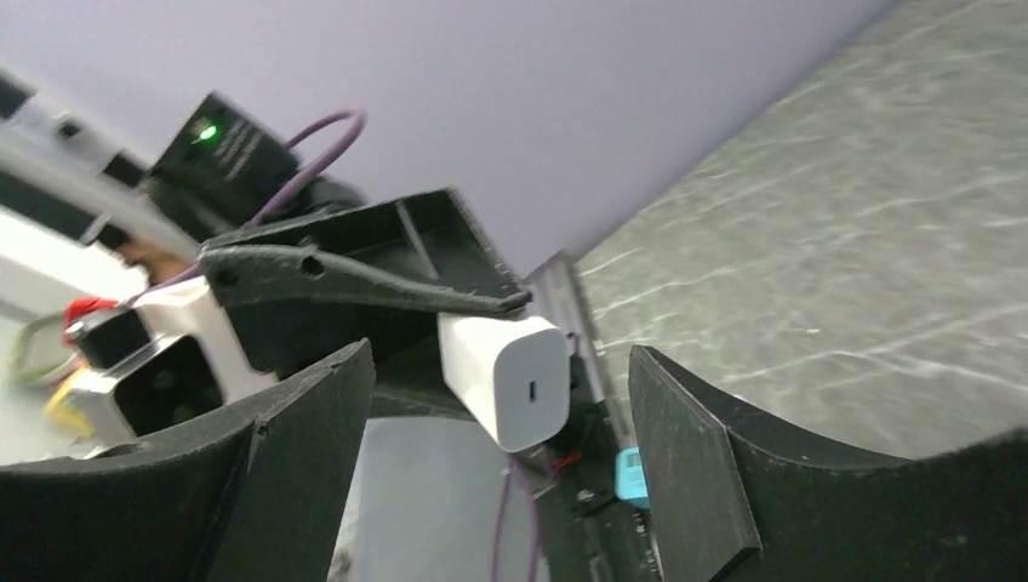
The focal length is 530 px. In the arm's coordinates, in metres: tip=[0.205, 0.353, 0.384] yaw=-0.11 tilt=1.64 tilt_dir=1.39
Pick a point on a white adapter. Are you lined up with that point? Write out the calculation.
White adapter: pixel (504, 354)
Where the gripper would land if it went straight down: (509, 358)
Error right in the picture ~ -0.002 m
Error up in the picture ~ 0.003 m
Picture right, in the arm's axes = (cos(yaw), sin(yaw)) = (cos(-0.11), sin(-0.11)) = (0.994, -0.110)
Picture up, in the arm's axes = (-sin(yaw), cos(yaw)) = (0.110, 0.994)
Move = error right * picture right + error up * picture up = -0.002 * (0.994, -0.110) + 0.003 * (0.110, 0.994) = (-0.002, 0.003) m
Goal = tip + move = (0.205, 0.353) + (-0.002, 0.003) = (0.203, 0.356) m
Distance to move = sqrt((-0.002)**2 + 0.003**2) = 0.004 m
Lined up (within 0.02 m)? 0.004 < 0.02, so yes
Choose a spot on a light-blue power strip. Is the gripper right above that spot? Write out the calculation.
Light-blue power strip: pixel (629, 484)
Where the gripper would land if it went straight down: (509, 358)
Error right in the picture ~ -0.172 m, ignoring height (the point only appears right of the landing spot because of the viewpoint)
Error up in the picture ~ 0.135 m, ignoring height (the point only appears below the landing spot because of the viewpoint)
Picture right, in the arm's axes = (cos(yaw), sin(yaw)) = (cos(-0.11), sin(-0.11)) = (0.994, -0.110)
Picture up, in the arm's axes = (-sin(yaw), cos(yaw)) = (0.110, 0.994)
Move = error right * picture right + error up * picture up = -0.172 * (0.994, -0.110) + 0.135 * (0.110, 0.994) = (-0.156, 0.153) m
Goal = tip + move = (0.205, 0.353) + (-0.156, 0.153) = (0.049, 0.506) m
Distance to move = sqrt((-0.156)**2 + 0.153**2) = 0.219 m
Lined up (within 0.02 m)? 0.219 >= 0.02, so no
